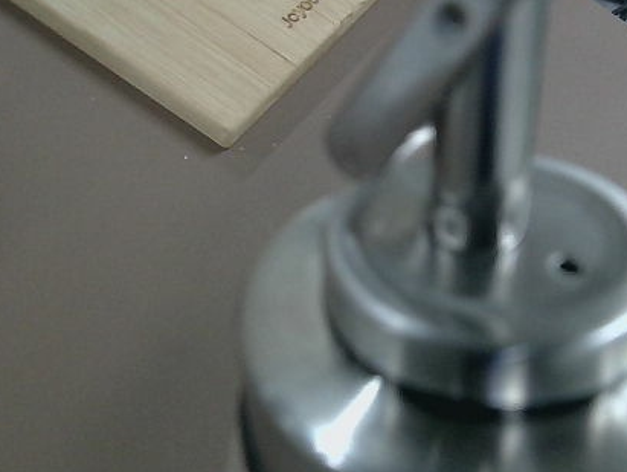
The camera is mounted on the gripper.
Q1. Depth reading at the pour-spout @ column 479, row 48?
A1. about 10.6cm

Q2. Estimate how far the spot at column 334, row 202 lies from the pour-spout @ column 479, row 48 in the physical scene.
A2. about 5.4cm

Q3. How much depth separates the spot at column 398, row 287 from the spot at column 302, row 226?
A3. about 4.3cm

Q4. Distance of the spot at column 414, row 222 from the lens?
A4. about 14.2cm

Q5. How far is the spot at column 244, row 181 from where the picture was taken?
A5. about 38.8cm

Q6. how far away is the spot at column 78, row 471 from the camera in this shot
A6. about 30.7cm

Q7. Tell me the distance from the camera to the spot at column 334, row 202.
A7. about 15.1cm

